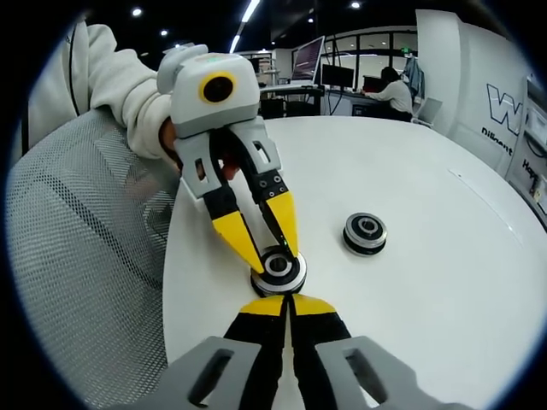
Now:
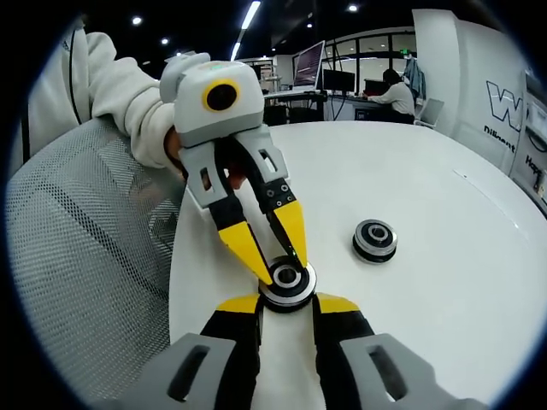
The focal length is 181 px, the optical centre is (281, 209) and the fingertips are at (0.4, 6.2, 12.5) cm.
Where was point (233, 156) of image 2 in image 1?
[228, 147]
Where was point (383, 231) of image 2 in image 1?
[373, 224]
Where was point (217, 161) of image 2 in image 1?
[212, 152]
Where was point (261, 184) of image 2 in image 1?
[254, 174]
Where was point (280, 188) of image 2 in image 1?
[273, 179]
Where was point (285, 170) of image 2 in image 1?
[279, 162]
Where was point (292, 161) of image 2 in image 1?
[286, 154]
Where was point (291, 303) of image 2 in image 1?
[282, 291]
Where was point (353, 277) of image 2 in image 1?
[342, 268]
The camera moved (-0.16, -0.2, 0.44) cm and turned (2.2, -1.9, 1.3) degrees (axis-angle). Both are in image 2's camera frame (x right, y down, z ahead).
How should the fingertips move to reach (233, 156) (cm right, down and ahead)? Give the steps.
In image 1: (228, 147)
Lens distortion: small
With the camera's turn undone = (228, 147) rotated by (-2.2, 1.9, -1.3) degrees = (234, 156)
Shift in x = 234 - 233 = 1 px, too small to triangulate
Depth ≈ 15.4 cm
Right of the camera ≈ -4.3 cm
Down from the camera ≈ -4.8 cm
Offset = (right, down, depth) - fingertips = (-4.3, -4.8, 15.4) - (0.4, 6.2, 12.5) = (-4.7, -11.0, 2.9) cm
Between the fingers? no
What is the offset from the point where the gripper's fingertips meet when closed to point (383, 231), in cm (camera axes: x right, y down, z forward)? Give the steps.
In image 1: (373, 224)
Lens distortion: too large to triangulate
Depth ≈ 14.4 cm
Right of the camera ≈ 9.1 cm
Down from the camera ≈ 1.9 cm
Offset = (right, down, depth) - fingertips = (9.1, 1.9, 14.4) - (0.4, 6.2, 12.5) = (8.7, -4.3, 1.9) cm
Between the fingers? no
